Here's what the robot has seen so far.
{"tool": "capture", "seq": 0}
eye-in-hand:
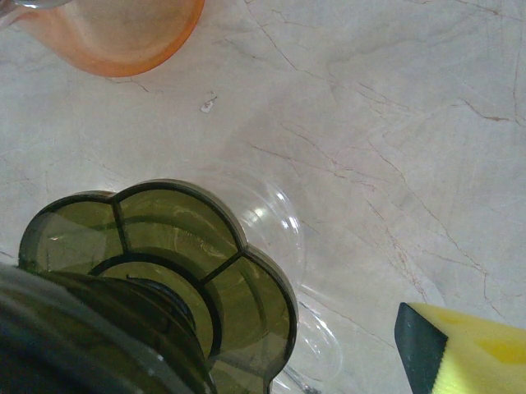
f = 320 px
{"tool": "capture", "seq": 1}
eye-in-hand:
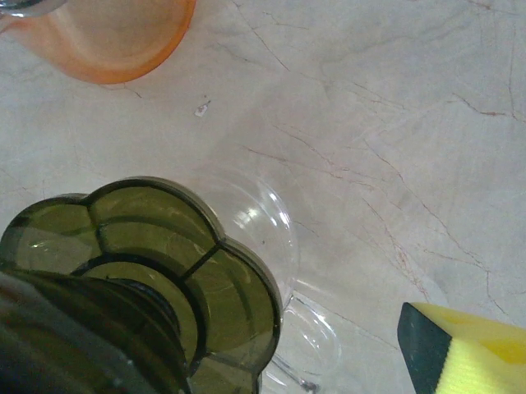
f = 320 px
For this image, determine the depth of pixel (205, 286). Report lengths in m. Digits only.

0.097

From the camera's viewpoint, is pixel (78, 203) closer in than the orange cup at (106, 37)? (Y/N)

Y

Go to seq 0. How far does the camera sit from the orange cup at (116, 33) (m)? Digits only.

0.186

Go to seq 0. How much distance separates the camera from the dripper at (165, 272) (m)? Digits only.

0.098

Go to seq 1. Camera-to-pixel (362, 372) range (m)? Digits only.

0.204

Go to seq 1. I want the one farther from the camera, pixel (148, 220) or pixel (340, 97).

pixel (340, 97)

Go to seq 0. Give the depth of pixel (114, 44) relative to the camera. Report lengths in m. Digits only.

0.187

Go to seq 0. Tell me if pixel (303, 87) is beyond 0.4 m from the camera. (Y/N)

N

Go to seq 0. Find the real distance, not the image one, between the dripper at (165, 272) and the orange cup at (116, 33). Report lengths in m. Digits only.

0.157

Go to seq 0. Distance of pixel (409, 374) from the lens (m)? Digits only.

0.087

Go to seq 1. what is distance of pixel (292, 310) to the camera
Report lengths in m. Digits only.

0.202

